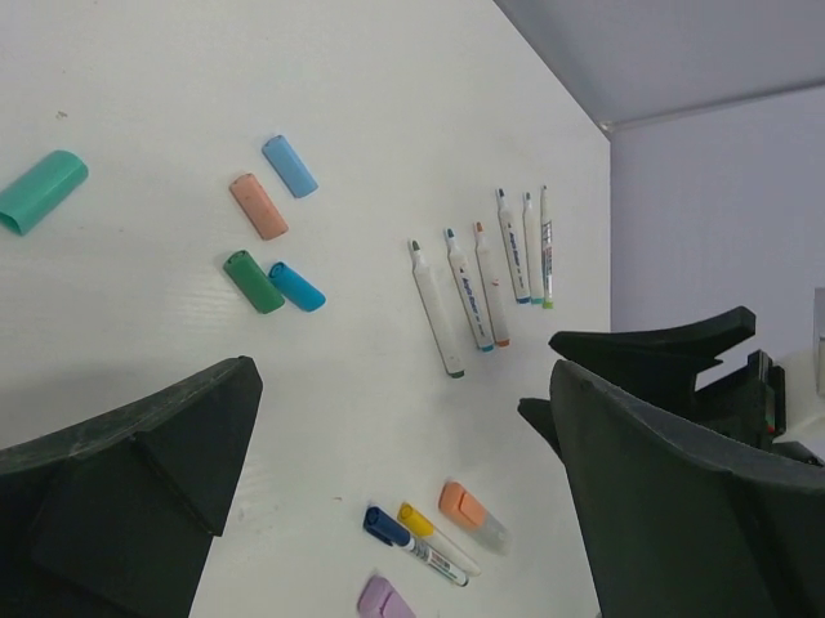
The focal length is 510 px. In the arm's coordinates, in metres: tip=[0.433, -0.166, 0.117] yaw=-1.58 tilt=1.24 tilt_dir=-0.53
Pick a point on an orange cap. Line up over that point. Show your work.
Orange cap: pixel (462, 509)
Going straight down, the gripper lands at: (194, 361)
Offset right in the picture: about 0.208 m
Offset up in the picture: about -0.112 m
Picture right, in the arm's axes = (cos(yaw), sin(yaw)) = (cos(-1.58), sin(-1.58)) = (-0.009, -1.000)
Picture up, in the arm's axes = (-sin(yaw), cos(yaw)) = (1.000, -0.009)
Move = offset right * picture right + offset up * picture up = 0.208 * (-0.009, -1.000) + (-0.112) * (1.000, -0.009) = (-0.114, -0.207) m
Goal = tip + move = (0.433, -0.166) + (-0.114, -0.207) = (0.319, -0.373) m
Length of the move = sqrt((-0.114)^2 + (-0.207)^2) = 0.236 m
Lined up before the move (within 0.02 m)? 0.236 >= 0.02, so no
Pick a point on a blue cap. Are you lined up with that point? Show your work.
Blue cap: pixel (379, 524)
Going straight down, the gripper lands at: (194, 361)
Offset right in the picture: about 0.119 m
Offset up in the picture: about -0.100 m
Picture right, in the arm's axes = (cos(yaw), sin(yaw)) = (cos(-1.58), sin(-1.58)) = (-0.009, -1.000)
Picture up, in the arm's axes = (-sin(yaw), cos(yaw)) = (1.000, -0.009)
Move = offset right * picture right + offset up * picture up = 0.119 * (-0.009, -1.000) + (-0.100) * (1.000, -0.009) = (-0.101, -0.118) m
Goal = tip + move = (0.433, -0.166) + (-0.101, -0.118) = (0.332, -0.284) m
Length of the move = sqrt((-0.101)^2 + (-0.118)^2) = 0.155 m
Lined up (within 0.02 m)? 0.155 >= 0.02, so no
